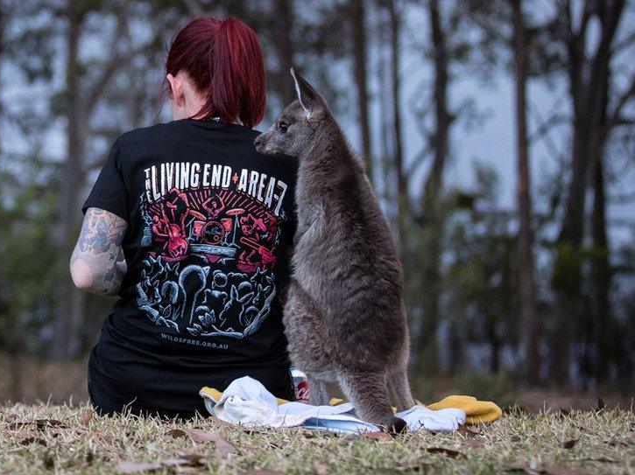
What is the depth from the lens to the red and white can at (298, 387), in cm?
478.1
